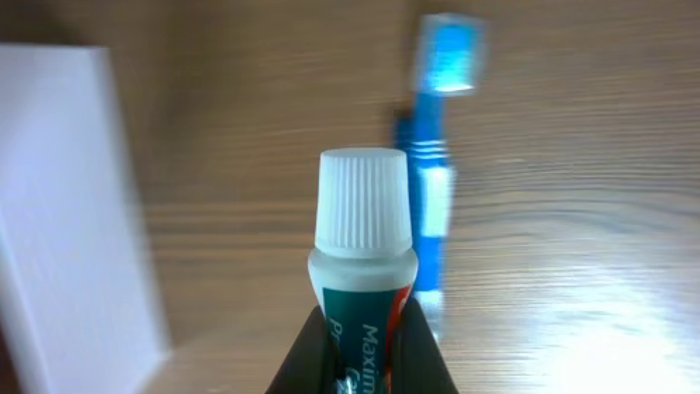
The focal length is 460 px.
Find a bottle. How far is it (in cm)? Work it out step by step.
Position in the image: (363, 259)
Edge pixels: (312, 282), (412, 282)
Span in the image = 412 - 312 = 100 px
Real span ~ 1.8 cm
Depth = focal length * real span / span in the image = 460 * 1.8 / 100 = 8.3 cm
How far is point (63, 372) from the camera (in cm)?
20.0
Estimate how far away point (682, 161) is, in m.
0.23
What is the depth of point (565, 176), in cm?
23.4
